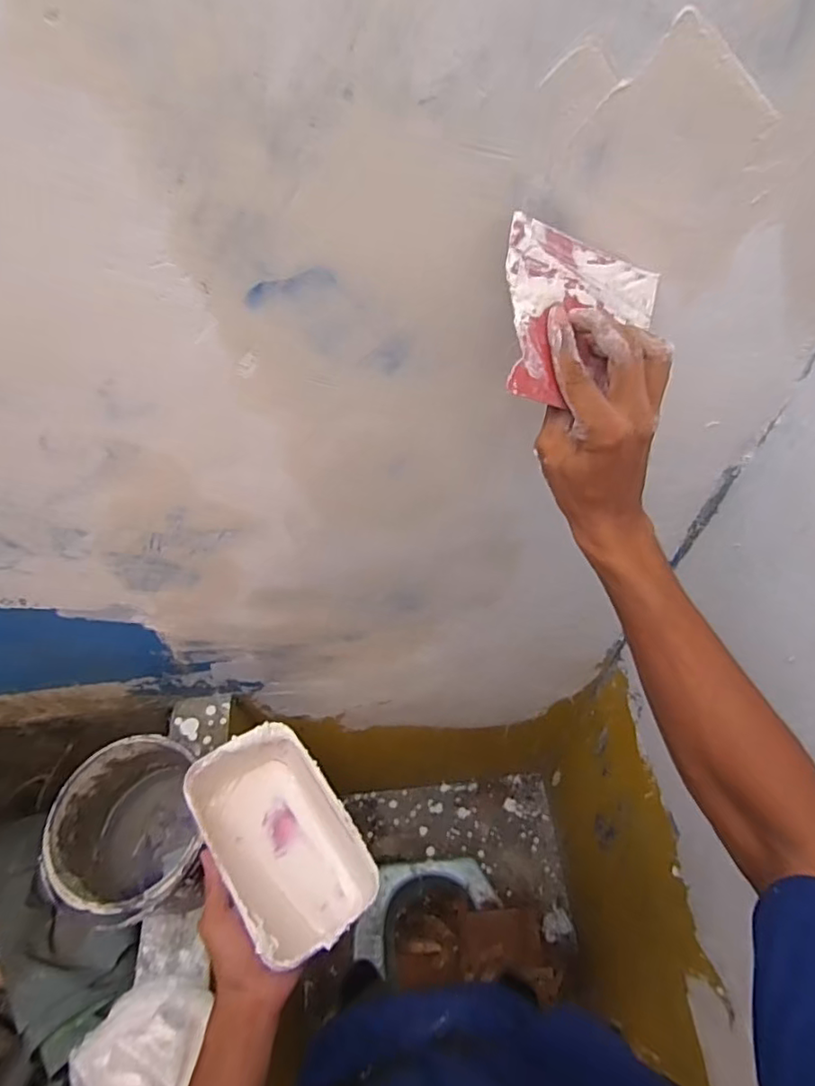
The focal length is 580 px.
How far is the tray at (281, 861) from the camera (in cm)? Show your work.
Endpoints: (231, 739), (333, 945)
True size ≈ 21.2 cm
Size in pixels = √((333 - 231)² + (945 - 739)²) = 230 px
Depth = focal length · true size / size in pixels = 580 · 21.2 / 230 = 53.5 cm
